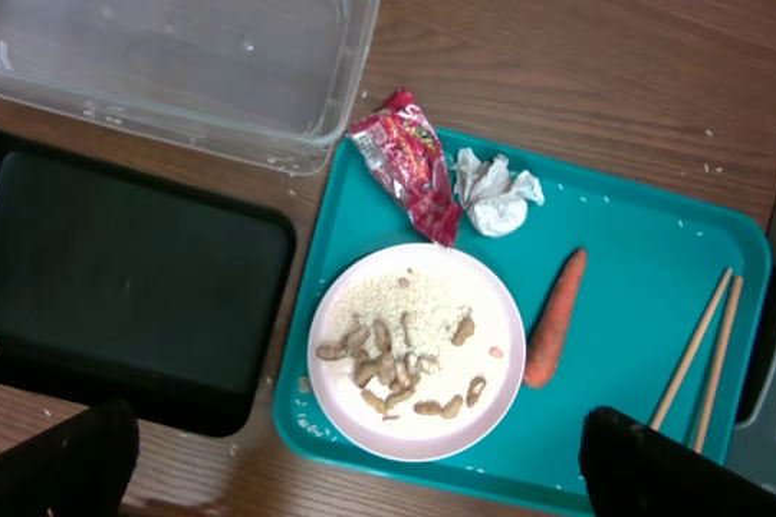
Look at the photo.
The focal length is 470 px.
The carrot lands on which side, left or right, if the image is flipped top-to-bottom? right
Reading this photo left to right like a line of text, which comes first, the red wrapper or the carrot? the red wrapper
